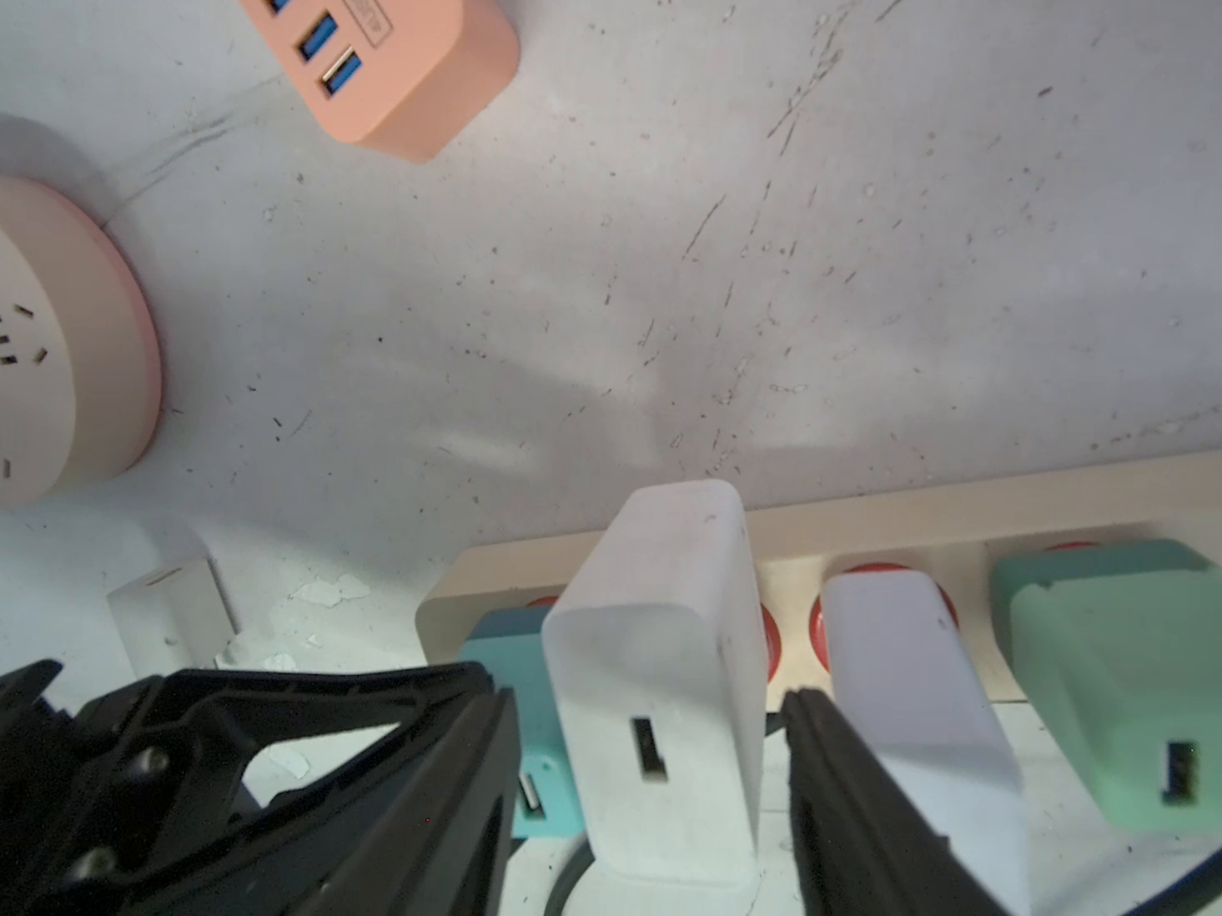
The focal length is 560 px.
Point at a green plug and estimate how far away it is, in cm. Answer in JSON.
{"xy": [1212, 722], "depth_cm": 8.8}
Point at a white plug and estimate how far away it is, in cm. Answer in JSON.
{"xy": [656, 626], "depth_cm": 9.7}
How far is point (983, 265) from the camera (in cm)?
15.0
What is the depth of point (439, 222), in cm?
17.5
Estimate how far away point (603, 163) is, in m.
0.162
